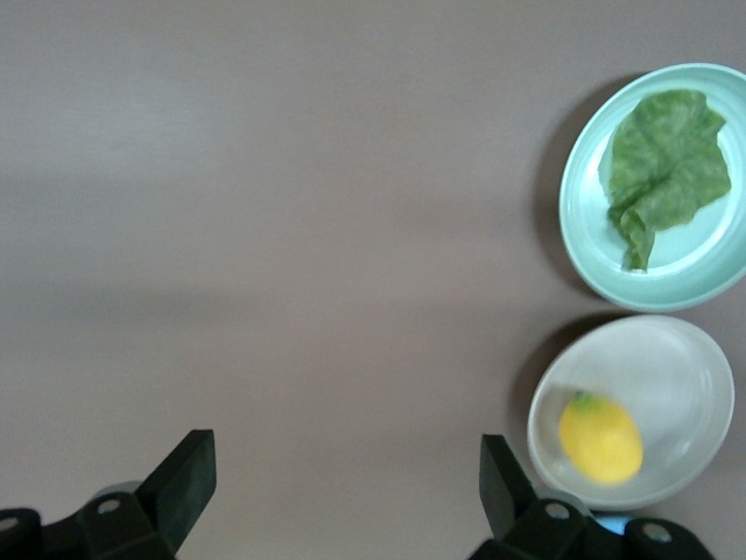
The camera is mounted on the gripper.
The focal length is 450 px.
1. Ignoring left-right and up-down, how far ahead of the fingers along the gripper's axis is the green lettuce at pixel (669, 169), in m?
Around 0.224 m
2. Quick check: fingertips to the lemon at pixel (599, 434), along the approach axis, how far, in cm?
Around 21.9 cm
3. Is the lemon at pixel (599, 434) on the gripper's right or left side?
Right
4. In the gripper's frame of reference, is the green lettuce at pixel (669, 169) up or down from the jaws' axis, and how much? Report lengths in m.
Up 0.140 m
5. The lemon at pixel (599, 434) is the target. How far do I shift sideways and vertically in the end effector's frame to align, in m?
Right 0.203 m, down 0.087 m
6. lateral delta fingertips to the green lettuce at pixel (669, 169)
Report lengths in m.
Right 0.255 m
